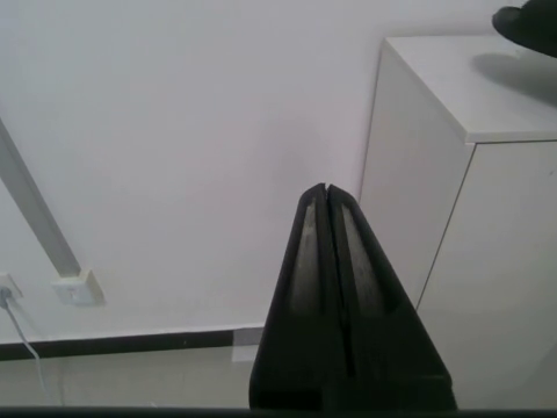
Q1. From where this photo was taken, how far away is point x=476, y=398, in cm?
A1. Depth: 72.5cm.

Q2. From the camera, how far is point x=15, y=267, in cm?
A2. I'd estimate 84.4cm.

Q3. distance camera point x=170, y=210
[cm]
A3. 75.8cm, roughly.

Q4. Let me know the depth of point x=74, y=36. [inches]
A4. Depth: 21.9in.

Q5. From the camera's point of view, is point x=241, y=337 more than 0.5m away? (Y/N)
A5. Y

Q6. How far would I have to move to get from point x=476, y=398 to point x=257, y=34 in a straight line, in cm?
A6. ~77.8cm

